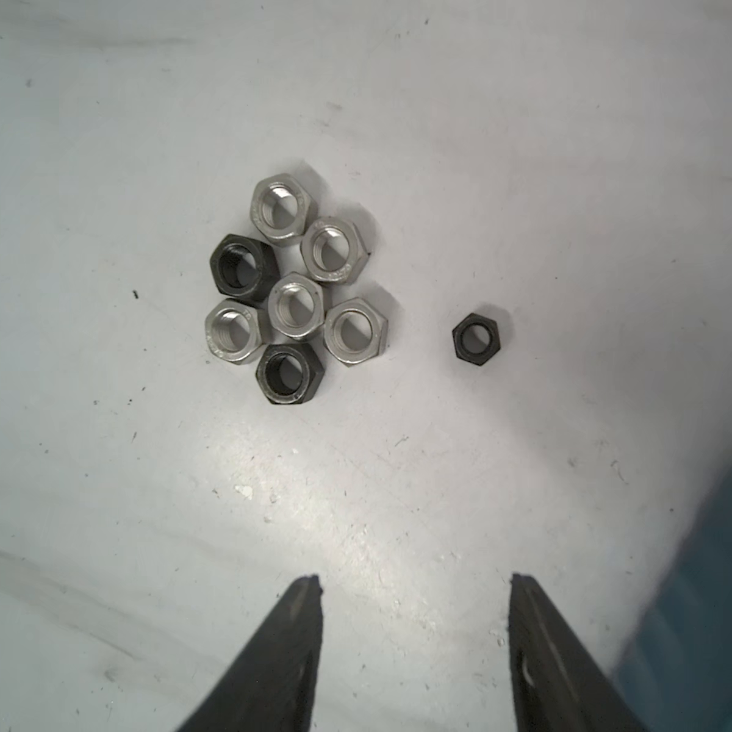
Operator: What is the separation between the fingertips and the silver nut located at (351,354)?
Options: 160mm | 459mm | 271mm | 95mm
Robot: 95mm
Operator: How much does the wrist need to advance for the fingertips to be even with the black nut located at (244,280)?
Options: 37mm | 64mm | 111mm | 21mm
Robot: 111mm
Operator: How far should the hand move laterally to line up with the black nut located at (244,280)?
Options: 77mm right | 77mm left
Robot: 77mm left
Operator: In its own camera frame, must the tool tip rise or drop to point straight at the black nut located at (244,280)?
Options: up | down
Robot: up
